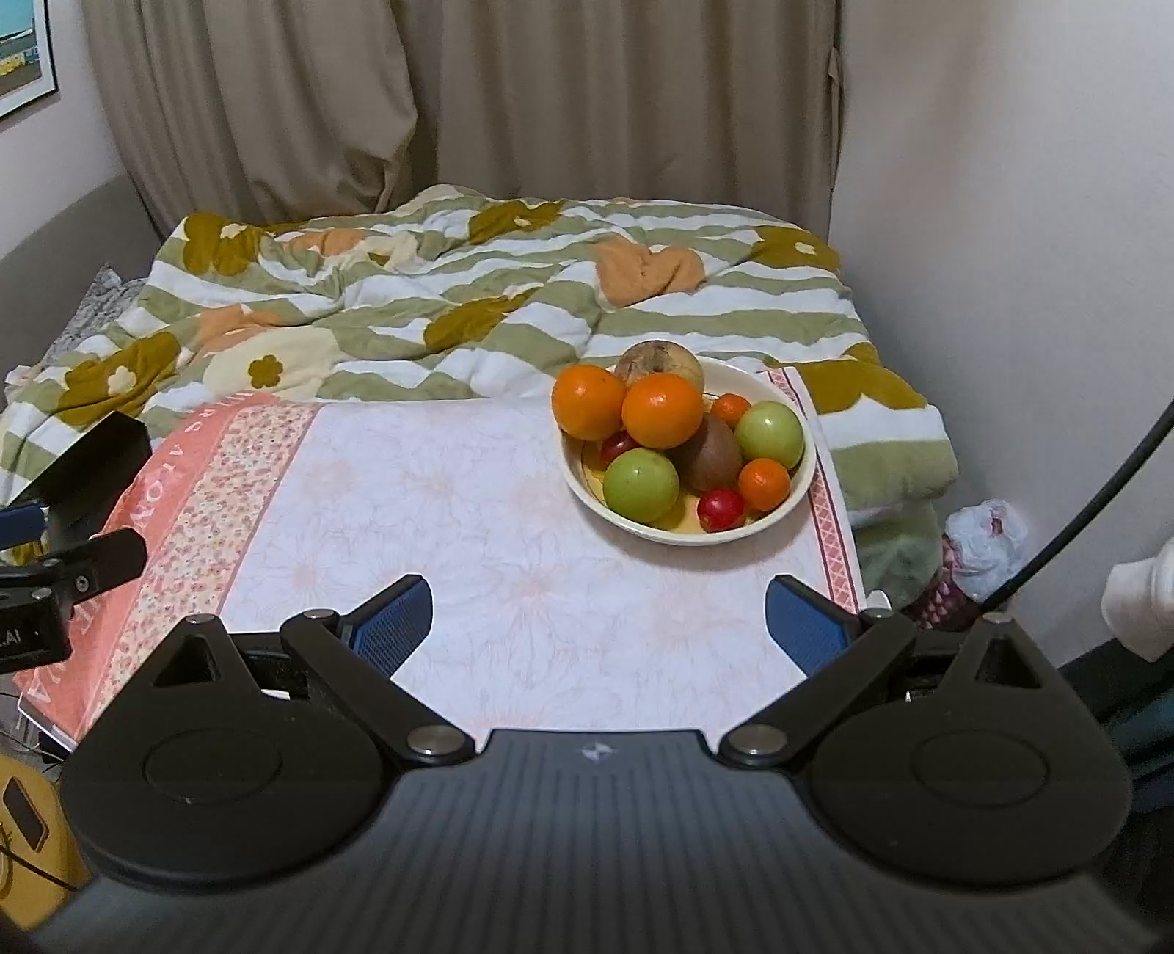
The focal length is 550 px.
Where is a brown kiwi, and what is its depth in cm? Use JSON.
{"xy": [706, 461], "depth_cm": 38.4}
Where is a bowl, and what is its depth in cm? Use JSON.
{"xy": [674, 534], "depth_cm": 34.7}
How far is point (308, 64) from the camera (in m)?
1.01
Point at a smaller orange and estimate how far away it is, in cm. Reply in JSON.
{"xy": [764, 481], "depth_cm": 36.7}
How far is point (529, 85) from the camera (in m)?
1.21
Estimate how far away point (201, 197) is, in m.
1.25
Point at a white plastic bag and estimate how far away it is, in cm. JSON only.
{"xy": [988, 534], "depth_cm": 65.5}
